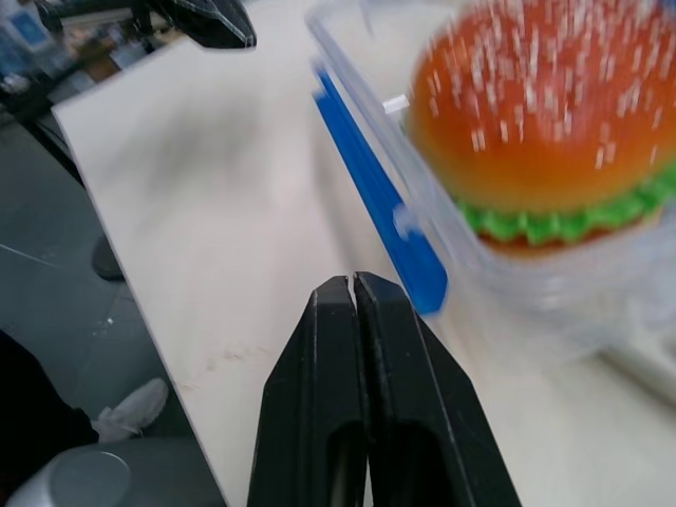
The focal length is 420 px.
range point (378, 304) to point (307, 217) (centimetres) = 18.6
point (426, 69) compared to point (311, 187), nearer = point (426, 69)
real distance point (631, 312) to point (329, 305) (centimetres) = 13.9
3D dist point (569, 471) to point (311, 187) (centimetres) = 20.3
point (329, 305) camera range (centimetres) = 7.5
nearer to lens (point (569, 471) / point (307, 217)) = point (569, 471)
